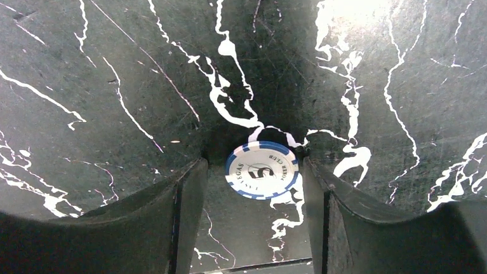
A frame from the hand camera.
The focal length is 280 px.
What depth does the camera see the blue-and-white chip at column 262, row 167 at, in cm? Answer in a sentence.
From where the picture was taken, the blue-and-white chip at column 262, row 167 is about 15 centimetres away.

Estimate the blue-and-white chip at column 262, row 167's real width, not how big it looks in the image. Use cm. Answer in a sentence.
The true width of the blue-and-white chip at column 262, row 167 is 4 centimetres.

